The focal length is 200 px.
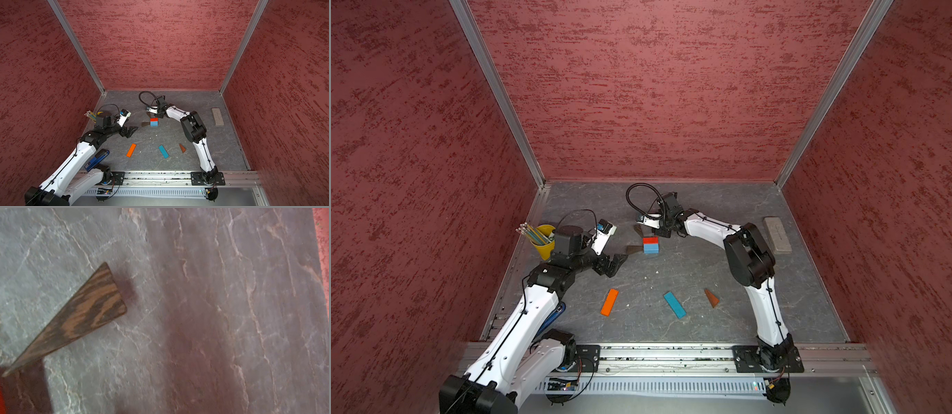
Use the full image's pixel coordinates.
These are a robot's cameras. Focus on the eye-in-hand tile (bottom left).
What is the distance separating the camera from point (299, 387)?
0.747ft

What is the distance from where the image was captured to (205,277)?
0.171m

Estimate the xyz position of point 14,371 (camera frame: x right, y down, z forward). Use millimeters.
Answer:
(-60, 22, 70)

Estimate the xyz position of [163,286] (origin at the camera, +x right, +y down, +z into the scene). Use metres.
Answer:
(-0.002, -0.016, 0.148)

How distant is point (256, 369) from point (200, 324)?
75 millimetres

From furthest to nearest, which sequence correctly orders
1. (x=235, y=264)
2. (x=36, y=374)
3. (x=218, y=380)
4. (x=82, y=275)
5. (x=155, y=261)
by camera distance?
(x=235, y=264), (x=218, y=380), (x=155, y=261), (x=82, y=275), (x=36, y=374)

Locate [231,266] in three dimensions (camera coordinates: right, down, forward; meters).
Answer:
(0.057, -0.036, 0.190)

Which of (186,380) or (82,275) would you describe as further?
(186,380)

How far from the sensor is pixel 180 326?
0.501 ft

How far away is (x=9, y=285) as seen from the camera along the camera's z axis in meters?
0.095

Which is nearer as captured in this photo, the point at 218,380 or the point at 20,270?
the point at 20,270

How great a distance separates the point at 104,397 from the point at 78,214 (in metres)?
0.105

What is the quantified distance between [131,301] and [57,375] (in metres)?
0.062

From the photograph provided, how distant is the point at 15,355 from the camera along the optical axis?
92 mm

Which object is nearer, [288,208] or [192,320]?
[192,320]

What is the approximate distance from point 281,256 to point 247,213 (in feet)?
0.192

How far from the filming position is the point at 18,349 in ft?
0.306

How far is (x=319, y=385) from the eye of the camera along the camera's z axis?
0.248 meters

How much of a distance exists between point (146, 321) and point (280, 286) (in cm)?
15.9

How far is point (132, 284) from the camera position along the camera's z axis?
135 mm

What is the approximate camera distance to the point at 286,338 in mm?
223

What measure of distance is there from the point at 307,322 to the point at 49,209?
0.878 ft

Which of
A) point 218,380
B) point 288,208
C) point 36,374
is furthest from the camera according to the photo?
point 288,208
